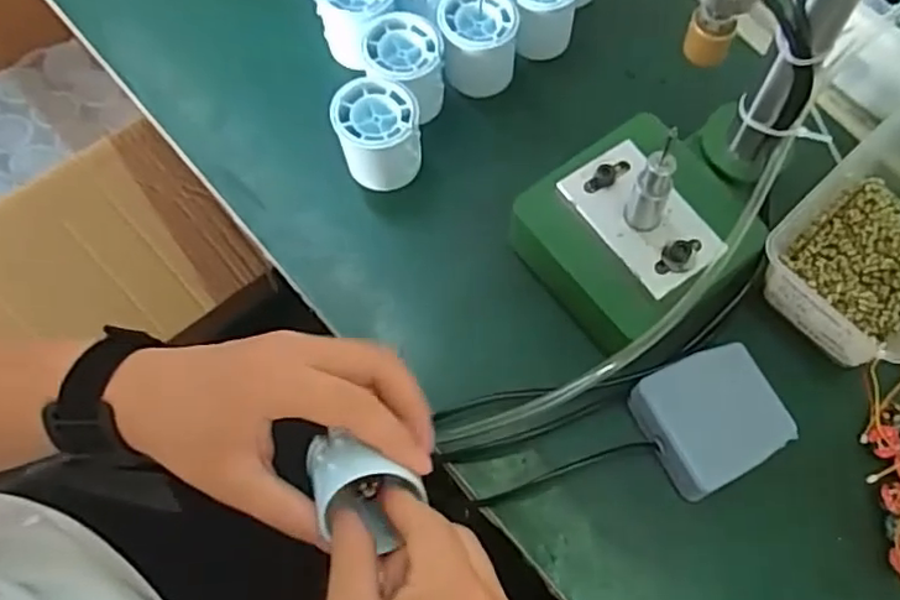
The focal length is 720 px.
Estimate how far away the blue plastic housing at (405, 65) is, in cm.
50.3
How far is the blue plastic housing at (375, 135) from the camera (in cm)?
48.4
